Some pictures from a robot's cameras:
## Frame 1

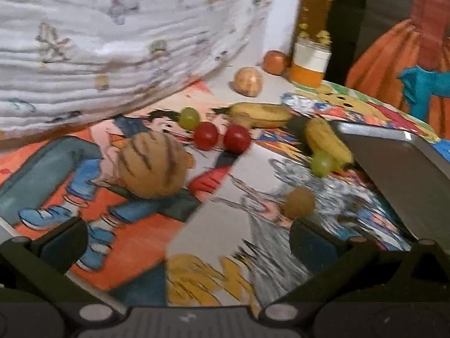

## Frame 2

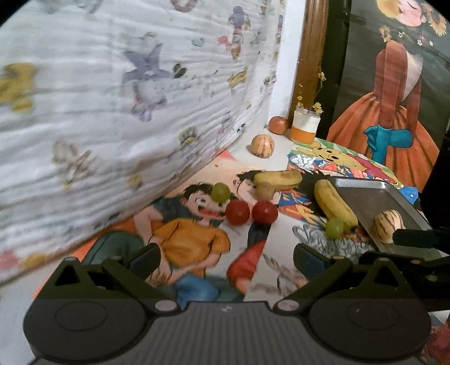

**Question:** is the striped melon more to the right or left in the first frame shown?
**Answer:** left

